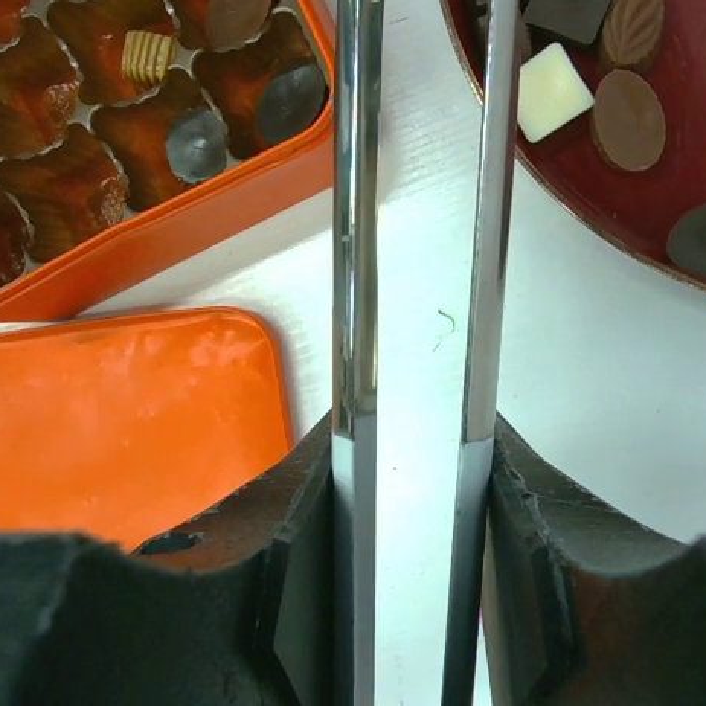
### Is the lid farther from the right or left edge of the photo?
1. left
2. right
2

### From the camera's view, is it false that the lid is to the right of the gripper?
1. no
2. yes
2

